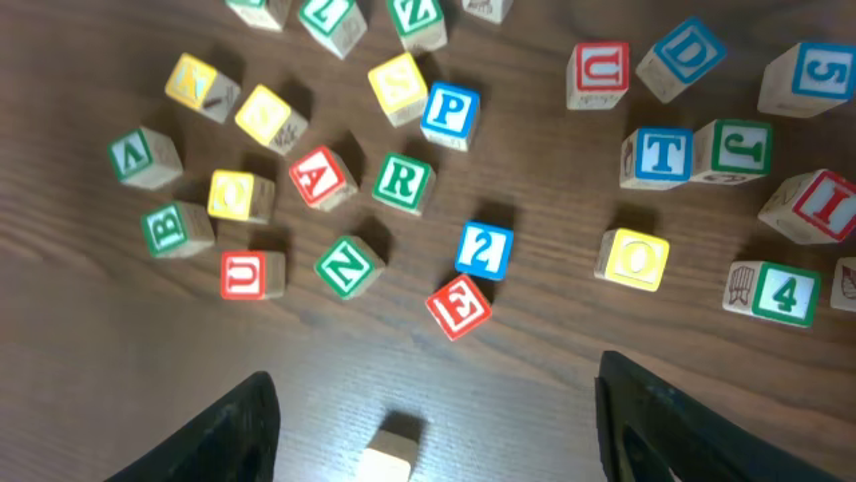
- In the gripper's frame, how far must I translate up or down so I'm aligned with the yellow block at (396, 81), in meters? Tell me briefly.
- Move 0.048 meters up.
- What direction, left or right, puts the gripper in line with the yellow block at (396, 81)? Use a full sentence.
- With the gripper as reference, the yellow block at (396, 81) sits to the left.
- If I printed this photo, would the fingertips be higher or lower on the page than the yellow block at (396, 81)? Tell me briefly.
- The fingertips are lower in the photo.
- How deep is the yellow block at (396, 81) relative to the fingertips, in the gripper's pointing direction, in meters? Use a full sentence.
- The axial distance from the jaws to the yellow block at (396, 81) is 0.217 meters.
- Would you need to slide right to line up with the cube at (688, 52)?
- yes
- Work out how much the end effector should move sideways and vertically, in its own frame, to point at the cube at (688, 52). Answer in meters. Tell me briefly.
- Move 0.151 meters right and 0.066 meters up.
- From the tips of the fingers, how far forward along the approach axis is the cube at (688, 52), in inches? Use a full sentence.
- The fingertips would come level with the cube at (688, 52) after a forward move of 7.8 inches.
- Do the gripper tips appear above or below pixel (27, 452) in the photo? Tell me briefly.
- In the photo, the gripper tips are above pixel (27, 452).
